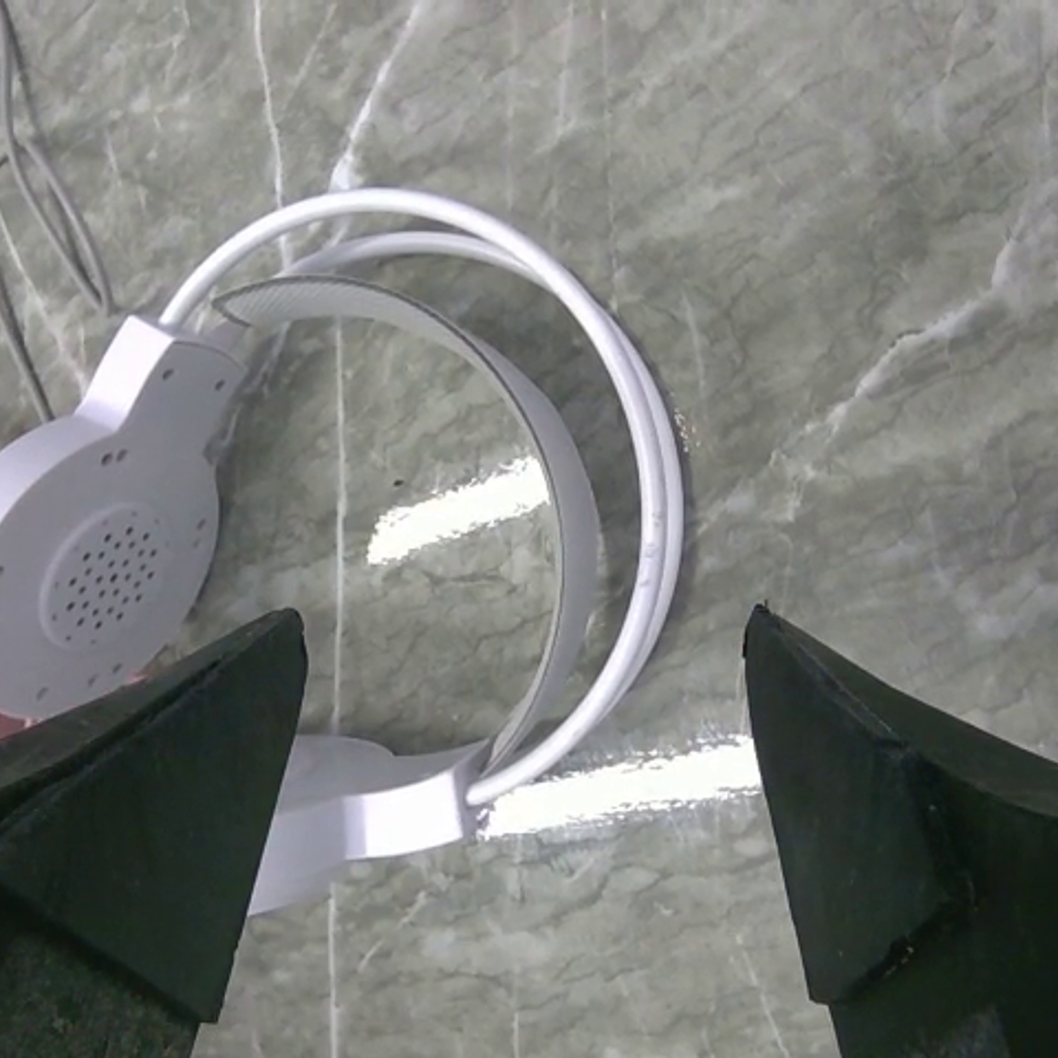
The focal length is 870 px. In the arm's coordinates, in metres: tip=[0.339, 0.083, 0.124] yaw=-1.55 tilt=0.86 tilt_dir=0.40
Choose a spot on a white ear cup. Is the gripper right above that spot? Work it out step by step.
White ear cup: pixel (65, 567)
Going straight down, the gripper lands at: (672, 563)
Offset right in the image ≈ -0.168 m
Offset up in the image ≈ -0.004 m
Image right, in the arm's axes = (cos(yaw), sin(yaw)) = (cos(-1.55), sin(-1.55)) = (0.021, -1.000)
Image up, in the arm's axes = (-sin(yaw), cos(yaw)) = (1.000, 0.021)
Move = offset right * image right + offset up * image up = -0.168 * (0.021, -1.000) + (-0.004) * (1.000, 0.021) = (-0.008, 0.168) m
Target = tip + move = (0.339, 0.083) + (-0.008, 0.168) = (0.331, 0.251) m
Length of the move = sqrt((-0.008)^2 + 0.168^2) = 0.168 m
Lined up (within 0.02 m)? 0.168 >= 0.02, so no
